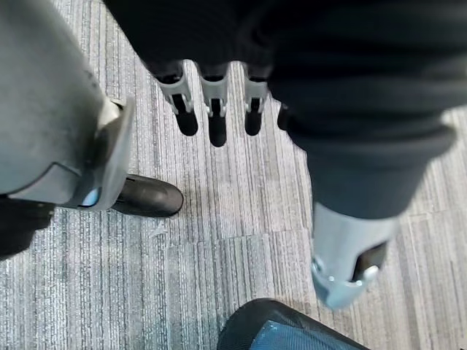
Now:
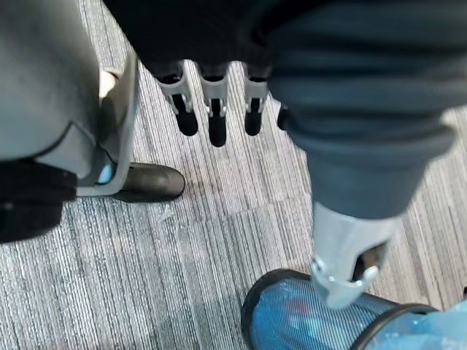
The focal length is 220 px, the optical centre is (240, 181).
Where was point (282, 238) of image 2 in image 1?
[273, 271]
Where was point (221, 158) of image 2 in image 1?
[223, 181]
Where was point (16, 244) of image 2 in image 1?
hidden
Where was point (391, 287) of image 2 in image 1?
[382, 339]
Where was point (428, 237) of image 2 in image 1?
[426, 290]
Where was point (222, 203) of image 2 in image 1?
[217, 227]
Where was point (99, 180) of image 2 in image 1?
[83, 203]
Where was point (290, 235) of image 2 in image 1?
[281, 268]
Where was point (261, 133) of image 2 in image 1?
[266, 161]
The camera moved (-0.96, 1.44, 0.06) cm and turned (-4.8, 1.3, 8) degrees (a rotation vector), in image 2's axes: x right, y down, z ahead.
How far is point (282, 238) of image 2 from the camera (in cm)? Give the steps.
In image 1: (273, 271)
Lens distortion: small
With the camera's turn undone = (273, 271) rotated by (4.8, -1.3, -8) degrees = (278, 245)
Parallax in y = 245 - 238 = 7 px, too small to triangulate
Depth by eye: about 45.3 cm
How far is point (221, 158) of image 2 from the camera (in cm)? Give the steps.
In image 1: (223, 181)
Lens distortion: small
With the camera's turn undone = (223, 181) rotated by (4.8, -1.3, -8) degrees = (217, 165)
Parallax in y = 165 - 158 = 7 px, too small to triangulate
Depth by eye: about 43.9 cm
